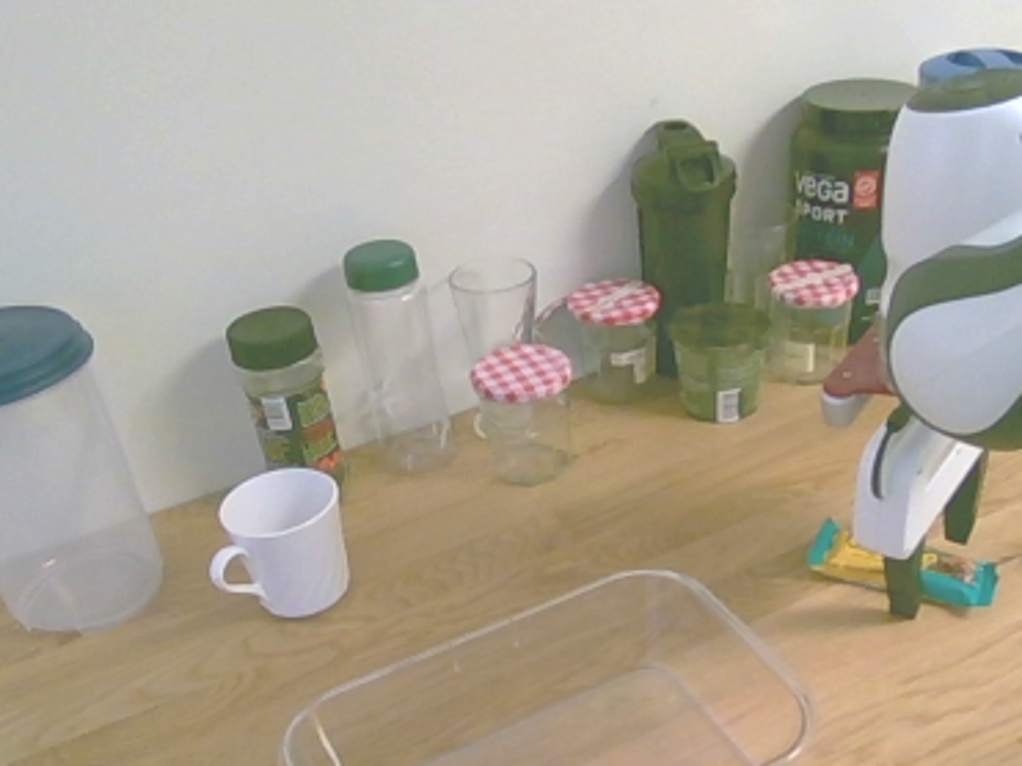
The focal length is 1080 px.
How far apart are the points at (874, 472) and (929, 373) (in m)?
0.124
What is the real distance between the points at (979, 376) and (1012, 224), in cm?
8.0
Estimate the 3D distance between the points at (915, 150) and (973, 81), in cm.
4.3
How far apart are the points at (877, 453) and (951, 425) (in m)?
0.102
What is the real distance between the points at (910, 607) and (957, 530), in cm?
8.9
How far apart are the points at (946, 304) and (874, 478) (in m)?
0.153
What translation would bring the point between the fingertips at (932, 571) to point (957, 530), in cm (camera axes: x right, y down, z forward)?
2.3, -2.9, 1.6
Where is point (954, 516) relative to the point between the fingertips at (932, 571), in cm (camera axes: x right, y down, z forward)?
1.9, -3.9, 1.0
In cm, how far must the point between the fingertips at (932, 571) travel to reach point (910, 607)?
5.0
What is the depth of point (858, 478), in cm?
62.9
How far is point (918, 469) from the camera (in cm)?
61.3
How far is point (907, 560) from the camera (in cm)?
69.8
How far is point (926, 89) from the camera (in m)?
0.557
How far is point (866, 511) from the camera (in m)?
0.636
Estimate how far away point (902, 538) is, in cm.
63.2
